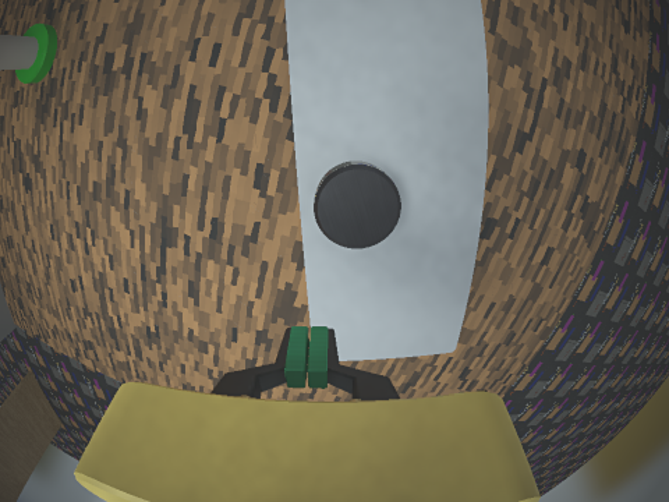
### Depth reading at the can seen at (357, 205)?
11.1 in

### Can you tell me which is farther away, pixel (632, 137) or pixel (62, 258)?
Pixel (62, 258)

### Figure out whether pixel (510, 294) or pixel (443, 36) is nearer the camera.
Pixel (443, 36)

### Depth reading at pixel (616, 301)?
47.9 in

### Camera-to-pixel (356, 342) range?
15.5 in

### From the camera, how far is pixel (131, 57)?
9.4 in

### In three-dimensional space, how far apart are pixel (356, 342) and the can seen at (357, 205)?
7.9 in

### Length of the straight line joining pixel (510, 294) and pixel (131, 57)?
22.4 in

